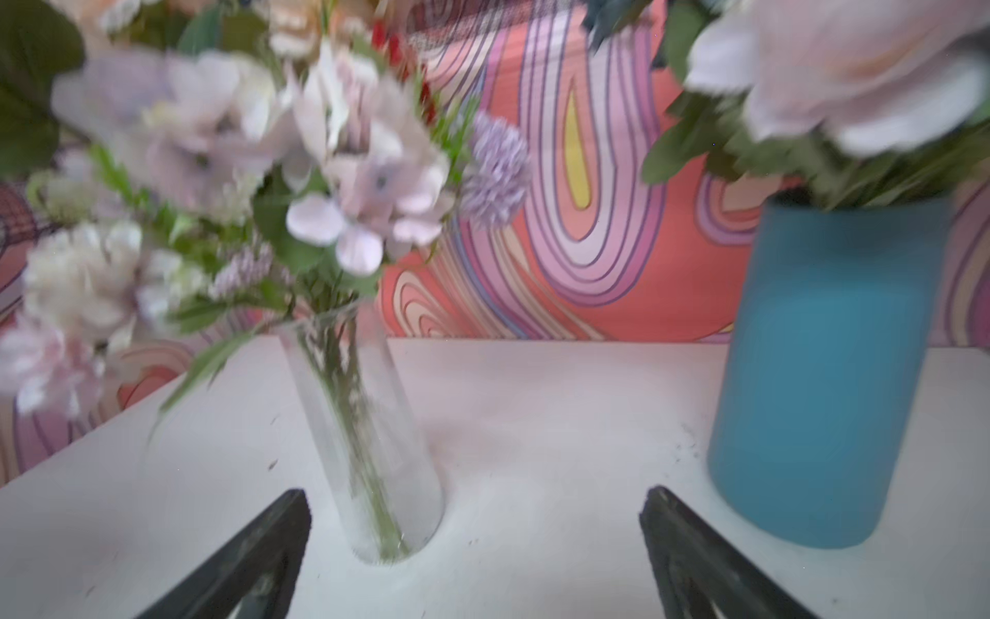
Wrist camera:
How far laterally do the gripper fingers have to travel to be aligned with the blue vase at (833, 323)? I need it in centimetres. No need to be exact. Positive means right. 19
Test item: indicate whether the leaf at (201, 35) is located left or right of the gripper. left
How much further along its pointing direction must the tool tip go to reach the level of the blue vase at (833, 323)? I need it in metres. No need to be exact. 0.10
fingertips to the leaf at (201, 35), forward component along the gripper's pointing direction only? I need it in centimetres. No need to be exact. 12
